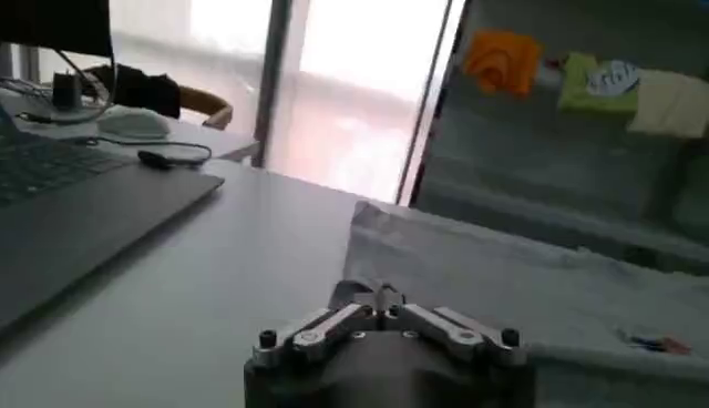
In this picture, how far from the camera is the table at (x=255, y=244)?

333 millimetres

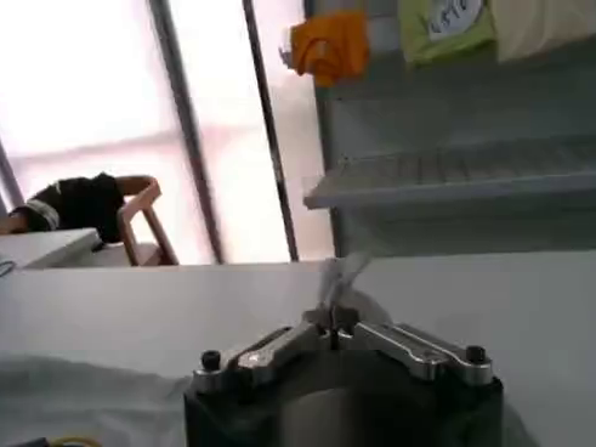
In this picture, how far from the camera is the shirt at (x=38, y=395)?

359 millimetres

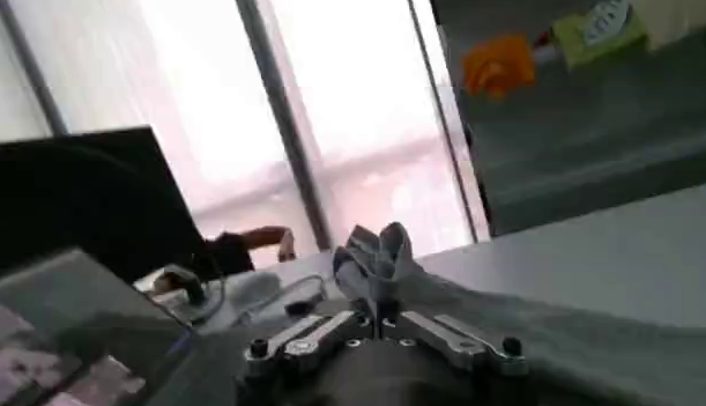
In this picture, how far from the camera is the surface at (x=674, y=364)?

270 millimetres

